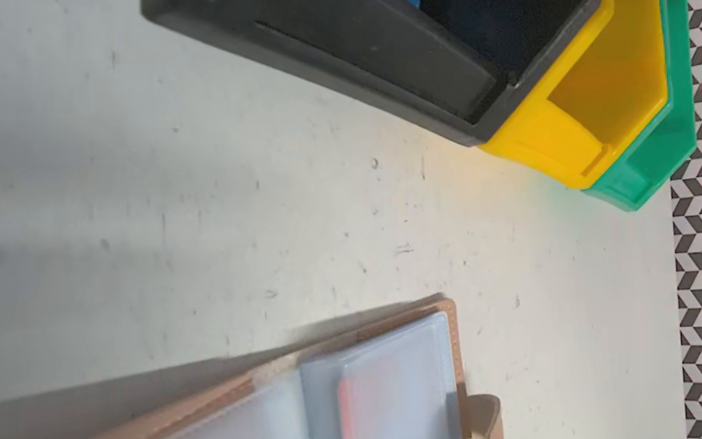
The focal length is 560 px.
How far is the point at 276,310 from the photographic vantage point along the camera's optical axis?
0.171 metres

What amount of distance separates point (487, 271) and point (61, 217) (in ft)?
0.633

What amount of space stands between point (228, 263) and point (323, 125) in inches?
2.19

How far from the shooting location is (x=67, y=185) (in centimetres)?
13.2

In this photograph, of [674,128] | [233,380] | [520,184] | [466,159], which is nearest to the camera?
[233,380]

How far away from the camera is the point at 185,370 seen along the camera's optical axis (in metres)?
0.148

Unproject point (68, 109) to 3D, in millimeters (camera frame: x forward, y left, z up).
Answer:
(133, 54, 21)

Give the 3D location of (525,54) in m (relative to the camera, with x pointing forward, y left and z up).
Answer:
(0.190, -0.063, 0.055)

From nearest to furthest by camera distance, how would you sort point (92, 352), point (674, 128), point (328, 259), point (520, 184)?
point (92, 352) → point (328, 259) → point (520, 184) → point (674, 128)

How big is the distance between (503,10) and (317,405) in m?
0.140

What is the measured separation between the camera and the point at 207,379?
15.2 cm

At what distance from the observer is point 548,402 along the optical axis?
32.3 centimetres

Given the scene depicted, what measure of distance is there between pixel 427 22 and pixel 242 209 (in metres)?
0.070

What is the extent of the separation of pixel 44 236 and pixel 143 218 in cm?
2.0

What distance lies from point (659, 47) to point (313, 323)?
233mm

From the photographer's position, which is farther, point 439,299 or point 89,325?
point 439,299

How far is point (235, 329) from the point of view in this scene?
0.159 metres

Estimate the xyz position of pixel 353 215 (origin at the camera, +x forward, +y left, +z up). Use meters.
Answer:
(0.199, -0.003, 0.001)

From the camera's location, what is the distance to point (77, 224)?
13.3cm

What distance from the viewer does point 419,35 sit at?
0.516 ft

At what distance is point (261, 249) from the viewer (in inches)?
6.60

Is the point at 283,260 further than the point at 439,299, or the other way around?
the point at 439,299

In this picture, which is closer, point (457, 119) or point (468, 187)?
point (457, 119)
